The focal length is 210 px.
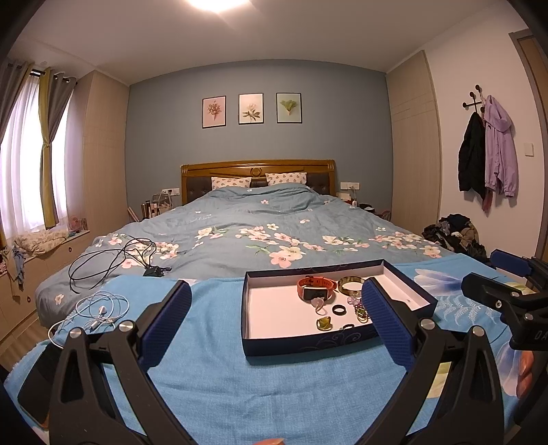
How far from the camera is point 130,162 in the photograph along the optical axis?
230.4cm

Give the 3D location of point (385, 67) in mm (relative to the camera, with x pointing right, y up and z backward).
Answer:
(1460, 2054, -1974)

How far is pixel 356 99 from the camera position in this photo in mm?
2234

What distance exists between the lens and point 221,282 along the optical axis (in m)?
0.408

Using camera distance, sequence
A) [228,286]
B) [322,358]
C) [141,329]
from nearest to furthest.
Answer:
[141,329] → [322,358] → [228,286]

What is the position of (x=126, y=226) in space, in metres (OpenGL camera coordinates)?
(-0.944, -0.036, -1.090)

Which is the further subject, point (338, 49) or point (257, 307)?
point (338, 49)

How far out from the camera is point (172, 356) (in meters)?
0.203

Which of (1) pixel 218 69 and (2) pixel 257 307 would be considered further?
(1) pixel 218 69

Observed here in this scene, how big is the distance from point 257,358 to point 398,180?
107.82 inches

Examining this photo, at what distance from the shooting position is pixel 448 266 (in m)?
0.397

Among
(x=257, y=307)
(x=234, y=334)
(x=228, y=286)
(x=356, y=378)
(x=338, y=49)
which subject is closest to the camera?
(x=356, y=378)

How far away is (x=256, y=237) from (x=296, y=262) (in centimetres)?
23.7

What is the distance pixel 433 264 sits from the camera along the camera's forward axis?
422 mm

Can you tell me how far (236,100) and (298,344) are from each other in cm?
259.8

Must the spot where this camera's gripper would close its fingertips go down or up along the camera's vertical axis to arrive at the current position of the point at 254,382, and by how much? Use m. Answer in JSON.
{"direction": "down", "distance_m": 0.143}

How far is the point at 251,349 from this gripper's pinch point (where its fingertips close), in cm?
15.1

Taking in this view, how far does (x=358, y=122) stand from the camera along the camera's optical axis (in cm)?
230.2

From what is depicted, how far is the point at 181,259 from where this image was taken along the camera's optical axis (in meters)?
0.686

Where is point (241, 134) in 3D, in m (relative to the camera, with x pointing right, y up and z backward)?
(-0.402, 1.015, -2.305)

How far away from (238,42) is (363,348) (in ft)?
8.557

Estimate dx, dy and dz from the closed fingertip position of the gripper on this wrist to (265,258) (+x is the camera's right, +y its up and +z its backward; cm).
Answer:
(-3.2, -8.0, -51.1)

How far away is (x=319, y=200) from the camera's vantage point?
1974 mm

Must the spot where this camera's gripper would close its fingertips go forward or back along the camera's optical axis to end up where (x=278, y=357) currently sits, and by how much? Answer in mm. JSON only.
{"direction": "forward", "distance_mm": 91}

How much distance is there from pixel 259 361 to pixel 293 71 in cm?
280.9

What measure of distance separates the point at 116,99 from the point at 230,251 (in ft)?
9.311

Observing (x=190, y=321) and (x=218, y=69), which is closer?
(x=190, y=321)
